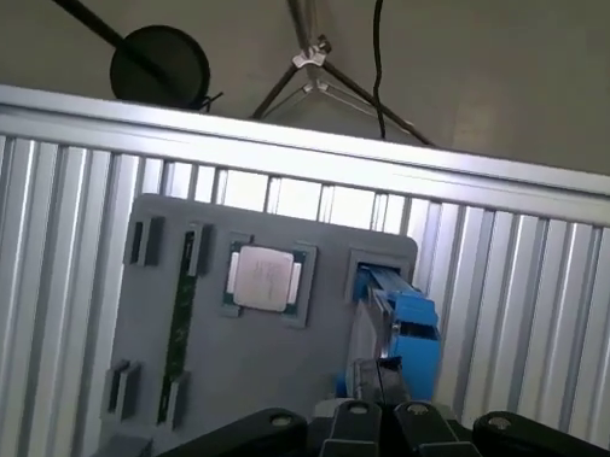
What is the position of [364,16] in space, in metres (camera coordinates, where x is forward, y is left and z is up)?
(1.150, -0.144, 0.516)

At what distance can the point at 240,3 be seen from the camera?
1172mm

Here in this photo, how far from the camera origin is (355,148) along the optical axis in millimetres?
346

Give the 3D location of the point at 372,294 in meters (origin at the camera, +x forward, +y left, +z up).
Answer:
(0.242, -0.035, -0.034)

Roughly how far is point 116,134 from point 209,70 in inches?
33.97

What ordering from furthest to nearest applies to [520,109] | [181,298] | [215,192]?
1. [520,109]
2. [215,192]
3. [181,298]

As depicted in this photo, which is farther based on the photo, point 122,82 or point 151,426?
point 122,82

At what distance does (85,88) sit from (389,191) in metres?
1.095

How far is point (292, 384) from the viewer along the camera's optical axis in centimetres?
34.3

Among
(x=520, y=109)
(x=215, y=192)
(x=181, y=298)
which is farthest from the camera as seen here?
(x=520, y=109)

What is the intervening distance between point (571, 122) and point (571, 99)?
0.056m

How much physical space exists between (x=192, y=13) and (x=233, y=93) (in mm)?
222

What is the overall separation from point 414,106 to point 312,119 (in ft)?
0.829

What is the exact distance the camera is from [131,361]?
352 millimetres

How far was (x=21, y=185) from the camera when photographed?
14.37 inches

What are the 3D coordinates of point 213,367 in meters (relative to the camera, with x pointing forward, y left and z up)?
(0.347, 0.065, -0.100)

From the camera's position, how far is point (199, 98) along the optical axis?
1.139 meters

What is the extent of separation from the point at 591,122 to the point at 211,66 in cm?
93.1

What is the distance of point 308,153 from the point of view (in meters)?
0.348

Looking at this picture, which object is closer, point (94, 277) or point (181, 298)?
point (181, 298)

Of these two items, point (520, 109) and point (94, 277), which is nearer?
point (94, 277)

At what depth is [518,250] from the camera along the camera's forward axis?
1.120 ft

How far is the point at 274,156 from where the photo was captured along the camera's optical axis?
0.349m
